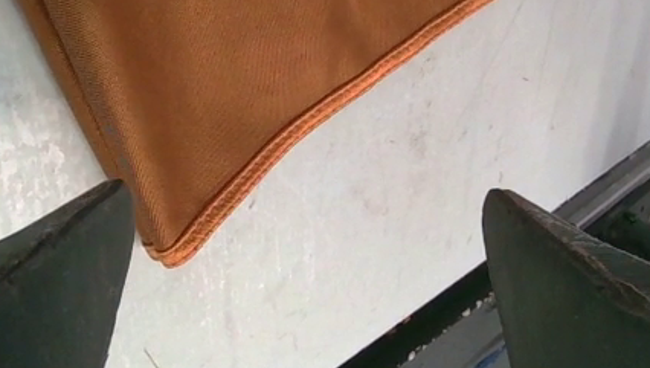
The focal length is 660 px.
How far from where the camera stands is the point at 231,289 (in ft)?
0.81

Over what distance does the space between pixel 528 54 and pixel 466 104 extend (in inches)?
2.29

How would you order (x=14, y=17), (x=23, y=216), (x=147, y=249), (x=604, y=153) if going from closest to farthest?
(x=14, y=17)
(x=23, y=216)
(x=147, y=249)
(x=604, y=153)

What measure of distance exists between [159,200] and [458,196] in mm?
198

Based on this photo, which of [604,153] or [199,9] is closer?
[199,9]

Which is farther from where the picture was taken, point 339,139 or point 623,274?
point 339,139

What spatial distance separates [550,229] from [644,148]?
51.9 cm

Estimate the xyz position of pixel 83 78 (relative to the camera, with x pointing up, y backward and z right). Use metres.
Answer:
(0.027, -0.167, -0.063)

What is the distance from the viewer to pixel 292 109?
228mm

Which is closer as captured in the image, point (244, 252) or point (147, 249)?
point (147, 249)

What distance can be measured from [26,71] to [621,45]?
401mm

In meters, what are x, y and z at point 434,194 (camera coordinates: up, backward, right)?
(-0.005, -0.333, 0.054)

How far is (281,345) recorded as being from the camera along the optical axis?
0.28 meters

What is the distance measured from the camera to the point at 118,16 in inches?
6.50

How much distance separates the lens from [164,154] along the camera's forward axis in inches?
7.51

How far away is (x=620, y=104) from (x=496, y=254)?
396 millimetres

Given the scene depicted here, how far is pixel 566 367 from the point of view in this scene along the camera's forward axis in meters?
0.10

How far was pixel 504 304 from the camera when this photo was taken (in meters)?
0.14

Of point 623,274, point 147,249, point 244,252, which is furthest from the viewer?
point 244,252

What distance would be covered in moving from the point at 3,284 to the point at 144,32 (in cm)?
9.9

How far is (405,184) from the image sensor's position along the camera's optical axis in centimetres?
30.9

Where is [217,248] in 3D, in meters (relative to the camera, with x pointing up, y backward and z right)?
(-0.022, -0.234, -0.038)

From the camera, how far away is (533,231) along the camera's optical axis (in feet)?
0.39
